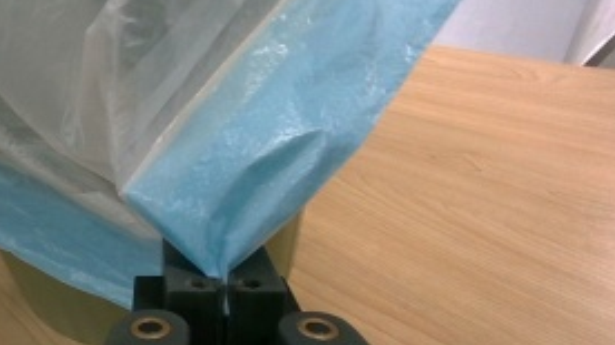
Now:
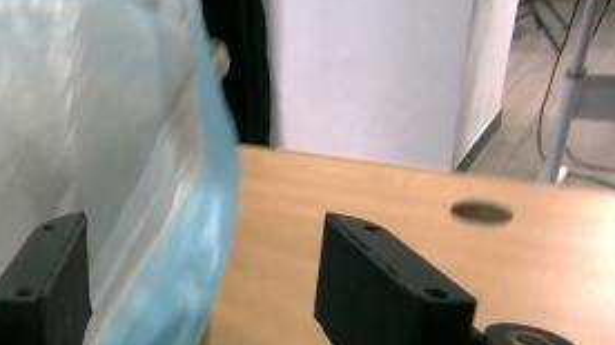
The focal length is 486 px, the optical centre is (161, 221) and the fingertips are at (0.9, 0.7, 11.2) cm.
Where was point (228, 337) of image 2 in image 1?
[319, 249]
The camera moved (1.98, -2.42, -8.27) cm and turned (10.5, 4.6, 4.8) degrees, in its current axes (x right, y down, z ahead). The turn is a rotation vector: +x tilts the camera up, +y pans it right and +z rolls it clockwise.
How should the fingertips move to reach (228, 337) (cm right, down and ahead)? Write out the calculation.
In image 1: (319, 249)
Lens distortion: small
With the camera's turn undone = (319, 249) rotated by (-10.5, -4.6, -4.8) degrees = (286, 327)
Disparity in x = 286 - 228 = 58 px
Pixels from centre = 286 - 161 = 125 px
Depth = (focal length · move right - pixels from centre · move ahead) / disparity = (486 · 1.98 - 125 · (-8.27)) / 58 = (962.28 - (-1033.75)) / 58 = 1996.03 / 58 = 34.4 cm
Right of the camera = (x - centre x) · depth / focal length = (228 - 161) · 34.4 / 486 = 4.7 cm
Down from the camera = (y - centre y) · depth / focal length = (337 - 221) · 34.4 / 486 = 8.2 cm
Offset = (right, down, depth) - fingertips = (4.7, 8.2, 34.4) - (0.9, 0.7, 11.2) = (3.8, 7.5, 23.2) cm
If I closed now, would that point be between the fingertips? no
